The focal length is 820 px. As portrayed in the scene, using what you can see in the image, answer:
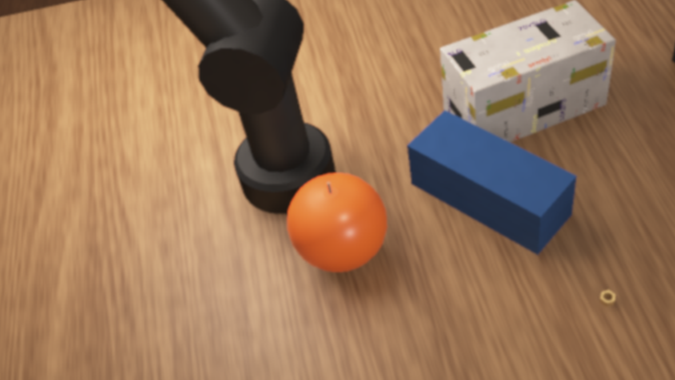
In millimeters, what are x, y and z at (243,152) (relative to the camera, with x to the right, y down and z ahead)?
(-73, -29, 653)

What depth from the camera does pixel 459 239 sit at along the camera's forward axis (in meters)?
0.610

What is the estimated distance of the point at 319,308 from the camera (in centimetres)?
58.8

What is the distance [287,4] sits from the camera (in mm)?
573

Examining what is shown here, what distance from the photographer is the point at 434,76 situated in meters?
0.734

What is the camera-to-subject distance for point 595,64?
64.0 cm

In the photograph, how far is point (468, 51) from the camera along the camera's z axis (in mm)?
641

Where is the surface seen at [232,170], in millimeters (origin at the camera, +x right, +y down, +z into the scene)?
(-86, -17, 692)

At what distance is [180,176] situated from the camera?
0.695 meters

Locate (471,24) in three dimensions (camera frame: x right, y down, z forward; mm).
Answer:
(128, -158, 775)

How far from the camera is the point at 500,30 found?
653mm

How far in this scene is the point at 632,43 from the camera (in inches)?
28.64
